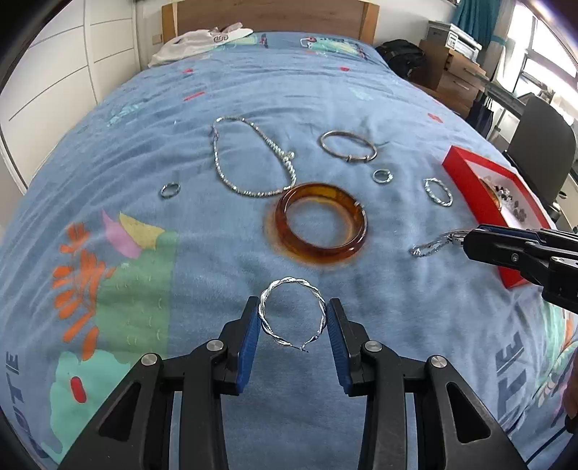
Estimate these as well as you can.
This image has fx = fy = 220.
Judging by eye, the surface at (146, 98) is 0.35 m from the camera.
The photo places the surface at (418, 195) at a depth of 0.20 m.
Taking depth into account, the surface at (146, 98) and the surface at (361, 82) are 0.56 m apart.
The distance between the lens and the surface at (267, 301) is 0.14 m.
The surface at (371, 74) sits 0.59 m from the camera.
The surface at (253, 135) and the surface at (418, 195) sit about 0.20 m from each other.
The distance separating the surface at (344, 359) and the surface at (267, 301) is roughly 0.08 m.
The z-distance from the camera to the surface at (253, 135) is 0.23 m.
